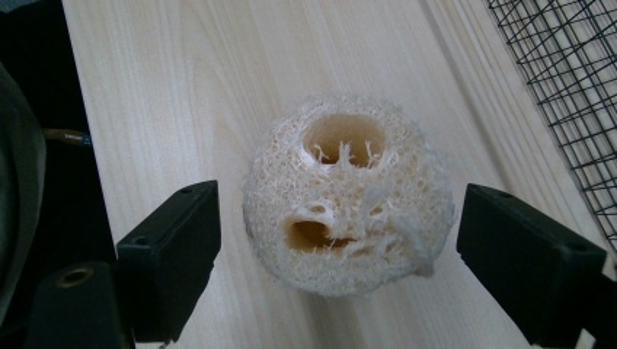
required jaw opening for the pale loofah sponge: 60 millimeters
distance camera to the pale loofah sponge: 89 millimeters
